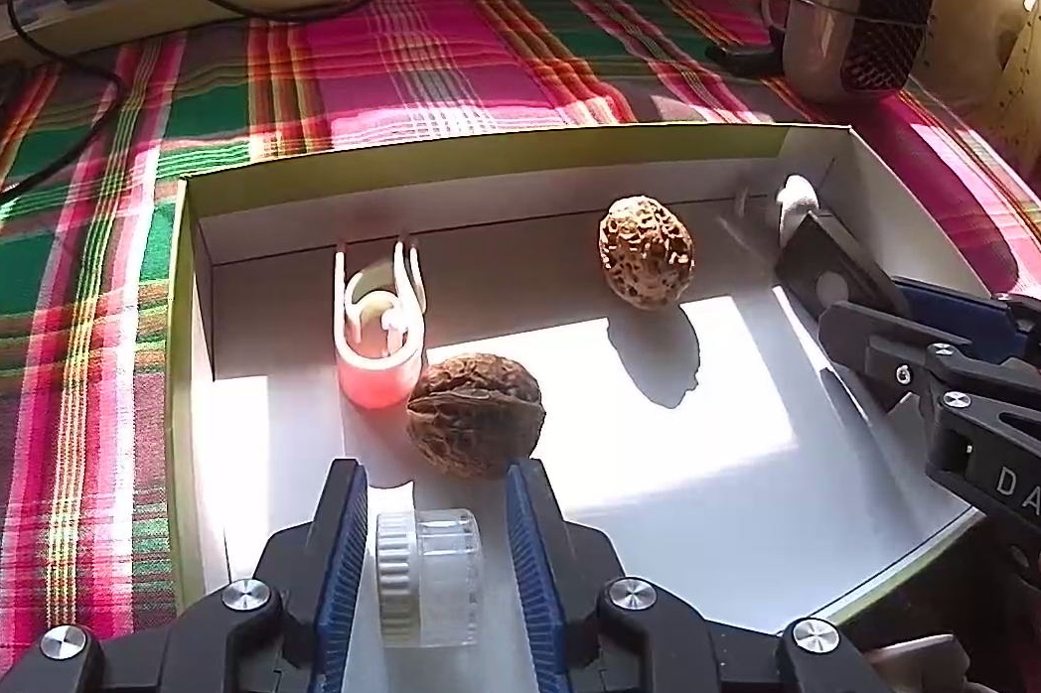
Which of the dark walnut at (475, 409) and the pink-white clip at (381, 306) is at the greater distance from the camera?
Probably the pink-white clip.
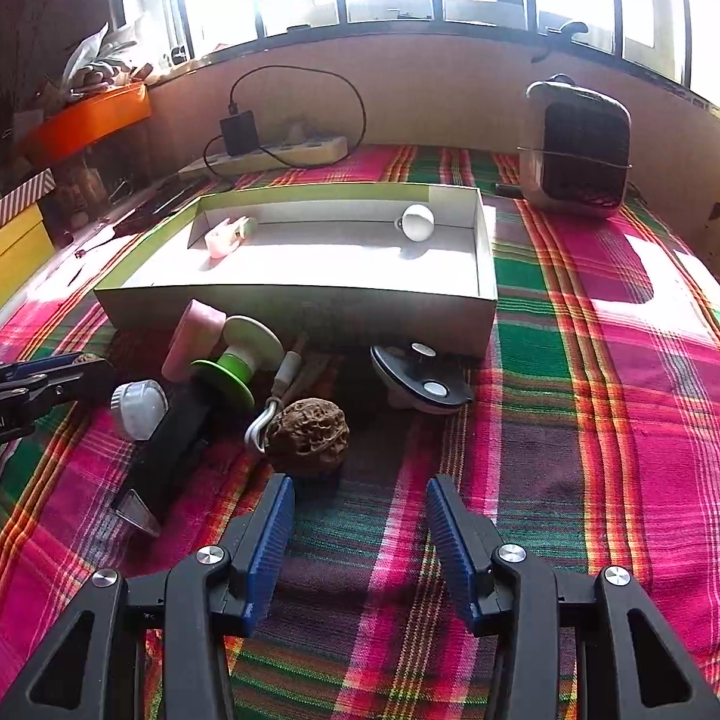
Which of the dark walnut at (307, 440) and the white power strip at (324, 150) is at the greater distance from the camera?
Probably the white power strip.
